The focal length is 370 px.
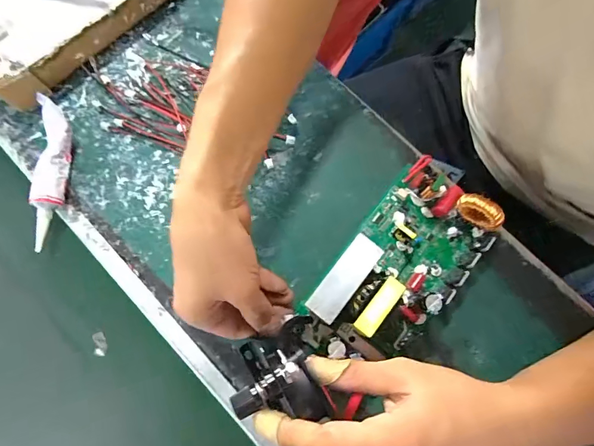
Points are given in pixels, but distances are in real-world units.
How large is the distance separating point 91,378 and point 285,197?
59.47 inches

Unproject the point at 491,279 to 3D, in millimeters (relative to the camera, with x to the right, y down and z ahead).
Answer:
(177, 52, 334)

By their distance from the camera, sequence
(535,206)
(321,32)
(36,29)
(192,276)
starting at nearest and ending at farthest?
(192,276)
(321,32)
(36,29)
(535,206)

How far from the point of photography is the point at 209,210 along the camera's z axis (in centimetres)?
22.7

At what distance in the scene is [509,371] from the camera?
317 mm

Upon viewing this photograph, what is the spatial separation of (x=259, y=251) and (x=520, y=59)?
0.282 meters

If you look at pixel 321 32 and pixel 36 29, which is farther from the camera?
pixel 36 29

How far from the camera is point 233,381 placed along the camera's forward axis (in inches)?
12.19

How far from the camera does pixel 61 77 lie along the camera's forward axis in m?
0.363

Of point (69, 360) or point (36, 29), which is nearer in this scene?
point (36, 29)

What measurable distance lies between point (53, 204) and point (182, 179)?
6.60 inches

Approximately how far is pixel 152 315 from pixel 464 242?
0.938ft

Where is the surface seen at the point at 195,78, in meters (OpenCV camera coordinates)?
(-0.100, -0.143, 0.365)

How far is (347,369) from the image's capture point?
24.0 cm

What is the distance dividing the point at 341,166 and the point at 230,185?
0.144m

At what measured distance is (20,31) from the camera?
376 millimetres

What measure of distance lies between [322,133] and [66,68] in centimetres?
25.9

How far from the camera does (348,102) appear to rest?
14.61 inches

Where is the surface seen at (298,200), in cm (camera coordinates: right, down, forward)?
(0.1, -2.1, 34.5)

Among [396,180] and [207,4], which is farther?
[207,4]

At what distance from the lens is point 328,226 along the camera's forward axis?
0.342m

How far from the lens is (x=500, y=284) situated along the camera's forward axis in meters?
0.333

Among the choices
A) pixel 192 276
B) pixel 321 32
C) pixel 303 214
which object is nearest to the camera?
pixel 192 276
